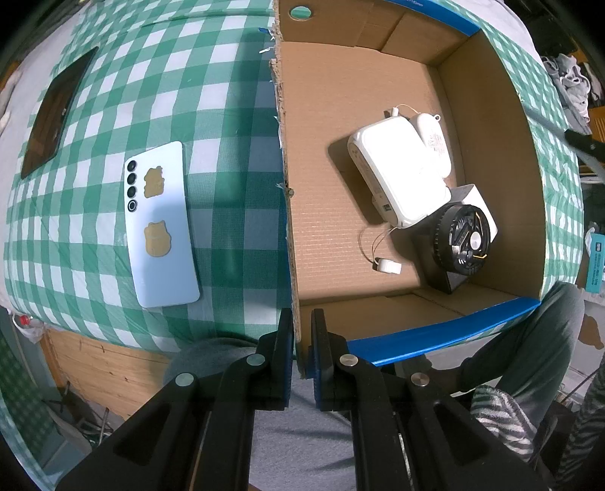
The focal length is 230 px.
For the spot at pixel (352, 352) and the spot at pixel (264, 328), whose distance to the camera is larger?
The spot at pixel (264, 328).
Check if the spot at pixel (382, 326) is closer to camera than the spot at pixel (303, 204). Answer yes or no.
Yes.
How far away from the viewer does the spot at pixel (356, 73) sit? (Unit: centimeters)
About 19.5cm.
Please tell me the depth of the spot at pixel (169, 249) as seen from the camera. (Unit: centimeters)
About 19.3cm.
How far away does the spot at pixel (322, 99) sit from the point where this was shot? (Unit: centimeters)
About 19.5cm.
Calculate the distance from the spot at pixel (352, 352) to the spot at pixel (264, 328). (Unit: centimeters)
About 12.1cm.
Measure how far the spot at pixel (322, 99) and the spot at pixel (356, 73) are from each other. (Unit: centimeters)
About 6.1cm.
How far apart are the spot at pixel (169, 249) and the spot at pixel (382, 326) in real space, point to point? (Unit: centimeters)
About 19.1cm.
